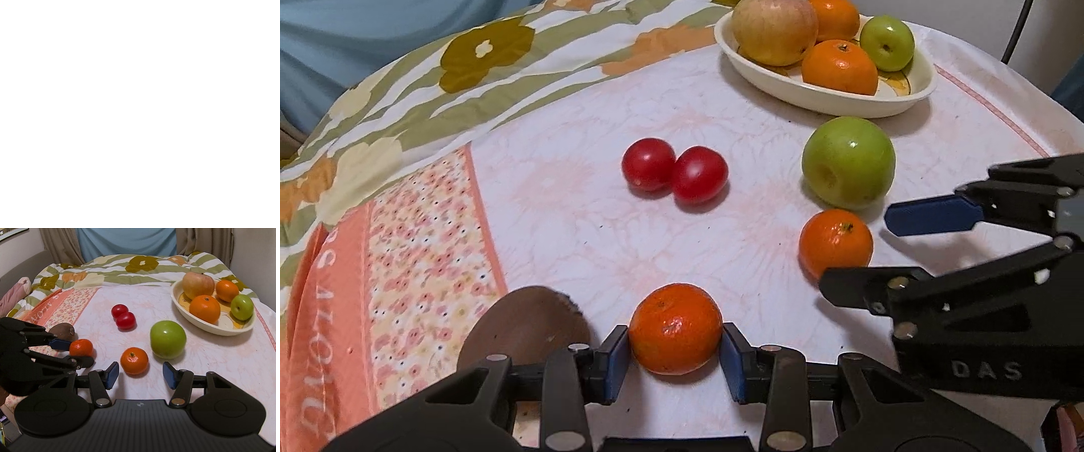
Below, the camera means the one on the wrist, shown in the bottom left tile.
Camera-to-green apple at [168, 339] range? Use cm. A rough figure will do.
15 centimetres
Compare pixel [87, 394] with pixel [62, 271]: which one is closer to the camera?
pixel [87, 394]
Distance of pixel [80, 305] from the lens? Use cm. A rough figure will do.
31 centimetres
